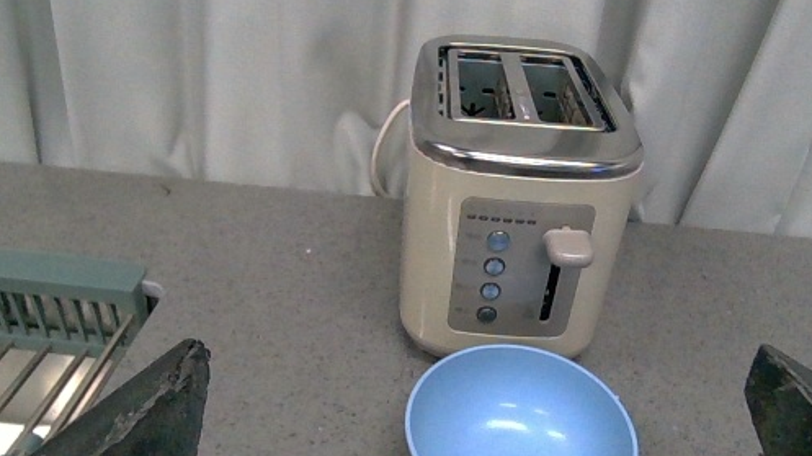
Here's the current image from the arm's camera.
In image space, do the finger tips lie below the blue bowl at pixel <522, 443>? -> No.
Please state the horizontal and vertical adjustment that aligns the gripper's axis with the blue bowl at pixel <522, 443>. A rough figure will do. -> Right 0.06 m, then down 0.27 m.
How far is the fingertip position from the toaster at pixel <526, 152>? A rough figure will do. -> Approx. 0.31 m.
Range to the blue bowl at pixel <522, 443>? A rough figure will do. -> Approx. 0.43 m.
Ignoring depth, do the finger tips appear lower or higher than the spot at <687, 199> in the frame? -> Lower.
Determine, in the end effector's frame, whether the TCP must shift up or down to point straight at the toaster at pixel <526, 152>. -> Down.
